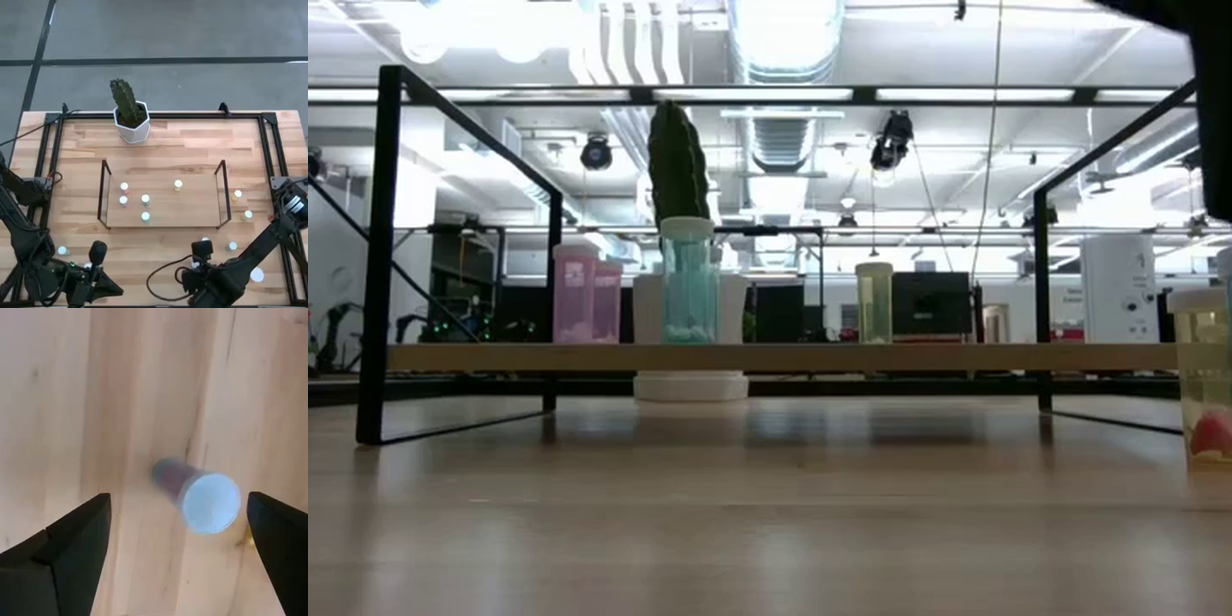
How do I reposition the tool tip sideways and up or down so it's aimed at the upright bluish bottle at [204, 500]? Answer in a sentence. The gripper is lined up with the upright bluish bottle at [204, 500] once it moves 0.8 centimetres right and 0.0 centimetres up.
